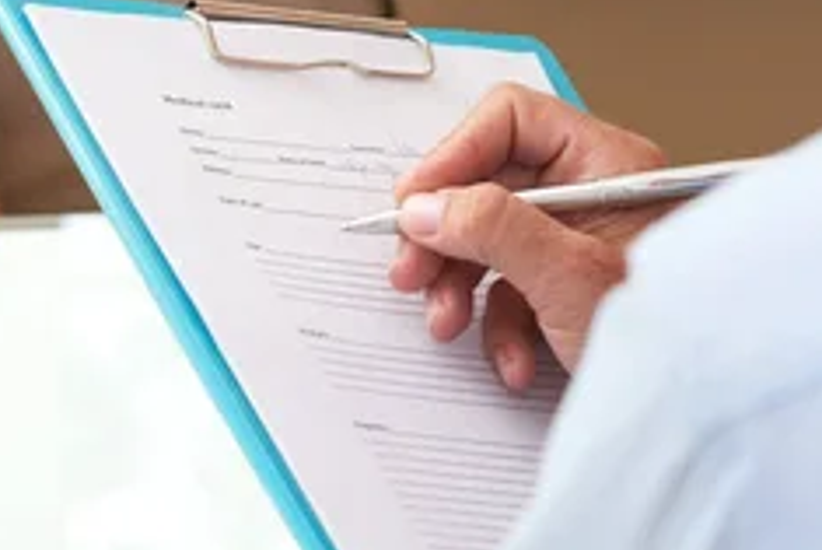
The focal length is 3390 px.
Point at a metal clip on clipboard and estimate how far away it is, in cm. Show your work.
Location: (309, 22)
Edges: (187, 15), (431, 54)
Size in the image = sqrt((431 - 187)**2 + (54 - 15)**2) = 247 px
Actual size ~ 9.8 cm
Distance = focal length * actual size / size in the image = 3390 * 9.8 / 247 = 134.5 cm
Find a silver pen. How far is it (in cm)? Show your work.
Location: (599, 194)
Edges: (341, 229), (760, 162)
Size in the image = sqrt((760 - 341)**2 + (229 - 162)**2) = 424 px
Actual size ~ 14.9 cm
Distance = focal length * actual size / size in the image = 3390 * 14.9 / 424 = 119.1 cm
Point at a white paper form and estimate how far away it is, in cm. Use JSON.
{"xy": [330, 306], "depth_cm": 122.4}
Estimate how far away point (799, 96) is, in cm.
193.5
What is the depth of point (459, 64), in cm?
137.9
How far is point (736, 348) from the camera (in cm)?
87.9
